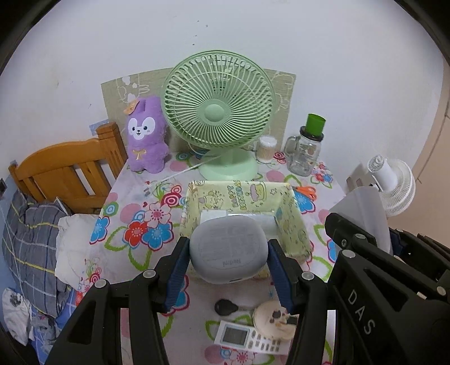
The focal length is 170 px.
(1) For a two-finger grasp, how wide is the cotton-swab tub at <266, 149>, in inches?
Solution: Something like 2.4 inches.
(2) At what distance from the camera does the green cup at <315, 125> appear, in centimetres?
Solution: Maybe 38.4 centimetres.
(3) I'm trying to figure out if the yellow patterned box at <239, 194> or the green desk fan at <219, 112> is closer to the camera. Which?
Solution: The green desk fan, by the look of it.
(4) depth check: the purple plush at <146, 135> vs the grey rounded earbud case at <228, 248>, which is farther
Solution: The purple plush is the more distant one.
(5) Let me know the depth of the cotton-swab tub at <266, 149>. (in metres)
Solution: Roughly 0.499 metres from the viewpoint.
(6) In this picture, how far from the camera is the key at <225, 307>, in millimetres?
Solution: 249 millimetres.
